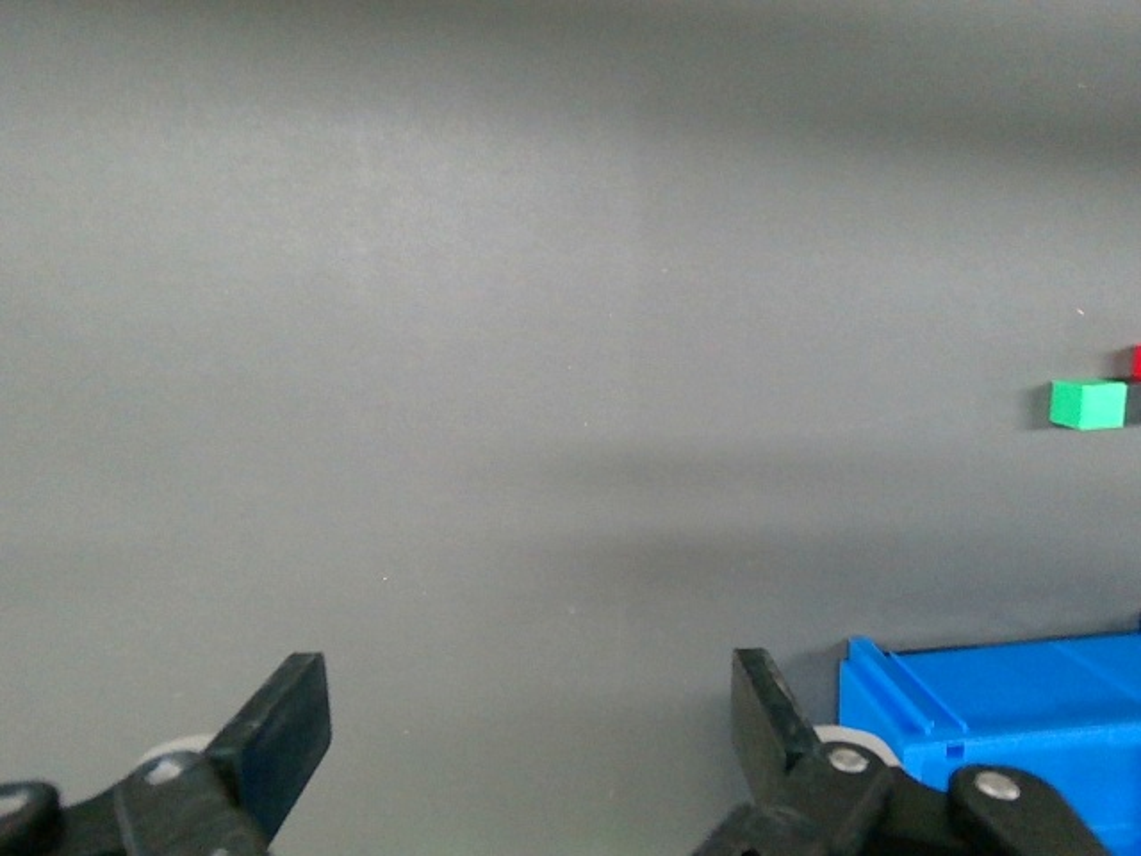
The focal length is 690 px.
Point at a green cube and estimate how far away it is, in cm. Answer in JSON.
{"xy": [1088, 405], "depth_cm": 54.9}
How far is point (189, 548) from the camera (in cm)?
56.4
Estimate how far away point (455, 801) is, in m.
0.622
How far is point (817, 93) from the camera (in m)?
0.519
